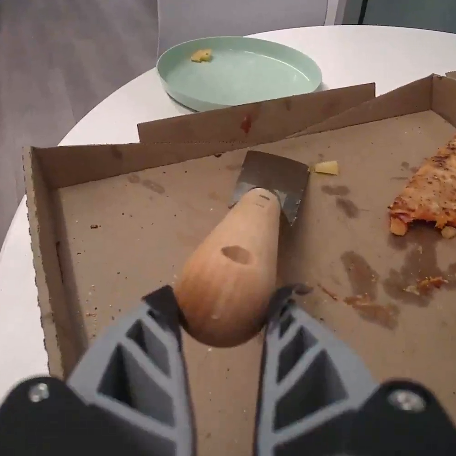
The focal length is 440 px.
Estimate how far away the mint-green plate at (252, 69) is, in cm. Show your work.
Actual span: about 17.9 cm
Edges: (161, 81), (308, 56)
Span in pixels = sqrt((308 - 161)^2 + (81 - 56)^2) = 149 px
Depth = focal length * actual span / span in pixels = 440 * 17.9 / 149 = 52.9 cm
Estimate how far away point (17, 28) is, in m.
2.717
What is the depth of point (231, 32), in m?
1.105
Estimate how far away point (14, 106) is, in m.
1.946
